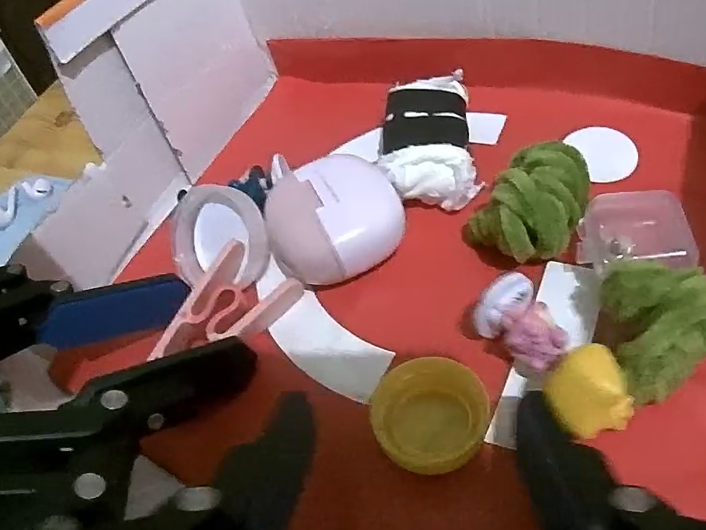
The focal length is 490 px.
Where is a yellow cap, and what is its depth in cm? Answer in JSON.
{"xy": [429, 413], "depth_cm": 12.5}
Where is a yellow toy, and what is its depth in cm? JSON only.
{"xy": [591, 396], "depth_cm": 10.9}
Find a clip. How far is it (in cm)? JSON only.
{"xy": [224, 304], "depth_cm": 15.5}
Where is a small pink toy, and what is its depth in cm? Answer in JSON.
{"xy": [531, 332], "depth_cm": 12.5}
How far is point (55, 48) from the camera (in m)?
0.137
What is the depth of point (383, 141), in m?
0.182
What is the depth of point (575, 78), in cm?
19.3
